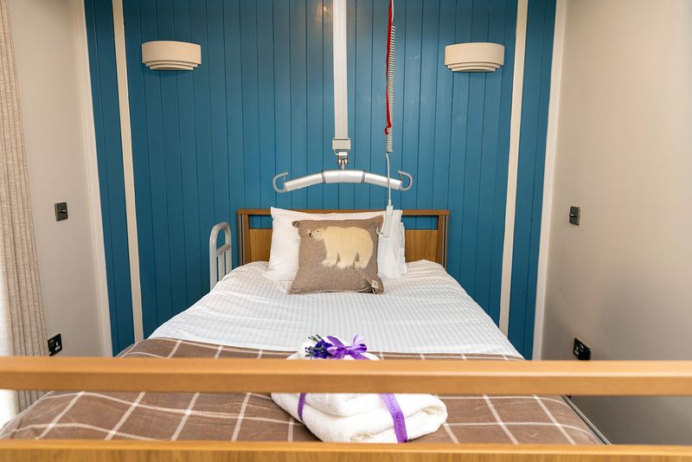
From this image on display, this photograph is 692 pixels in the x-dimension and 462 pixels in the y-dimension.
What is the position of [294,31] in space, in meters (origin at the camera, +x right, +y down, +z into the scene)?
(-0.28, -1.10, 2.78)

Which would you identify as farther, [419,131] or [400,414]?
[419,131]

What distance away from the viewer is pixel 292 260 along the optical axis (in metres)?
2.57

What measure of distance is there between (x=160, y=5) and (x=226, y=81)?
532 millimetres

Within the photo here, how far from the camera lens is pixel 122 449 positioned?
79cm

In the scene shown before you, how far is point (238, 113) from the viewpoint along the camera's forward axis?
2.86 metres

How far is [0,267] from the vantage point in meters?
2.11

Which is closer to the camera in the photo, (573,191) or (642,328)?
(642,328)

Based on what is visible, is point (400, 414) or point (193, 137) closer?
point (400, 414)

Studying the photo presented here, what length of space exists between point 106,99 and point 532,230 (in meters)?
2.53

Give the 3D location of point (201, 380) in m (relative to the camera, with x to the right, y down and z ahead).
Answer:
(-0.21, 0.22, 0.75)

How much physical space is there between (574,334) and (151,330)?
7.85 feet

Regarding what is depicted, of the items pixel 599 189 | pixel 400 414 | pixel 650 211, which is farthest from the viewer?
pixel 599 189

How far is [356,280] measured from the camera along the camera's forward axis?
7.63 feet

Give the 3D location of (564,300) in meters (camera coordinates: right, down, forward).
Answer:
(1.18, 0.38, 2.72)

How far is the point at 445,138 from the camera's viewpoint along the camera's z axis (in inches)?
112

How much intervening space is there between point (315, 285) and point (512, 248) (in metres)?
1.27

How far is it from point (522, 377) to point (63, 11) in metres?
2.94

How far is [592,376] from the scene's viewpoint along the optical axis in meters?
0.75

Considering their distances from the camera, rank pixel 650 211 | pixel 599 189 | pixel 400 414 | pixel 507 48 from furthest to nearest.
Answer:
pixel 507 48, pixel 599 189, pixel 650 211, pixel 400 414

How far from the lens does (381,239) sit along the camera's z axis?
2.59m

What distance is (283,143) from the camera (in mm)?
2873

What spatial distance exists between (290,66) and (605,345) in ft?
7.01
